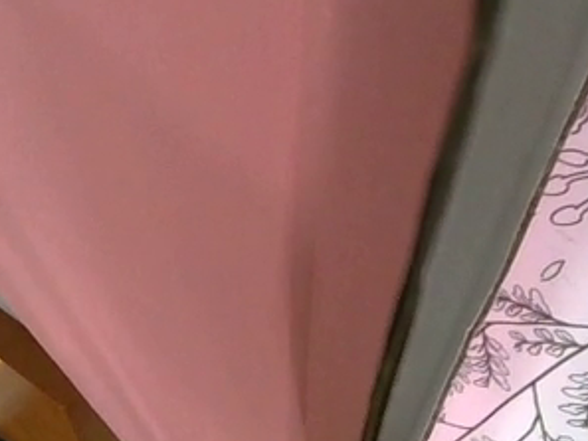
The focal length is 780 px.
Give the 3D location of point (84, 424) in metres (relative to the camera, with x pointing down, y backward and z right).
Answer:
(0.085, -0.325, -0.087)

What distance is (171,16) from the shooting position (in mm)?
119

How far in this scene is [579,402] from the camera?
140mm

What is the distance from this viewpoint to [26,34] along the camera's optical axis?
14.9cm

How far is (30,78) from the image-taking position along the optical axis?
157 mm

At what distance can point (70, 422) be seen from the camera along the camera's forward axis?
319 millimetres

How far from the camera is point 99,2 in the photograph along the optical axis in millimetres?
129

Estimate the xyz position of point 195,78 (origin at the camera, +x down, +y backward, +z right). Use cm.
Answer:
(-2.3, -12.3, -1.6)

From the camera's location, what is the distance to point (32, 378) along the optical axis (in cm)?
32.2

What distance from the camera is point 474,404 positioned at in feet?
0.530

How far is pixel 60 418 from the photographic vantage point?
0.323 meters

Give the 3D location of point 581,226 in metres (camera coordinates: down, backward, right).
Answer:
(0.001, -0.116, 0.044)
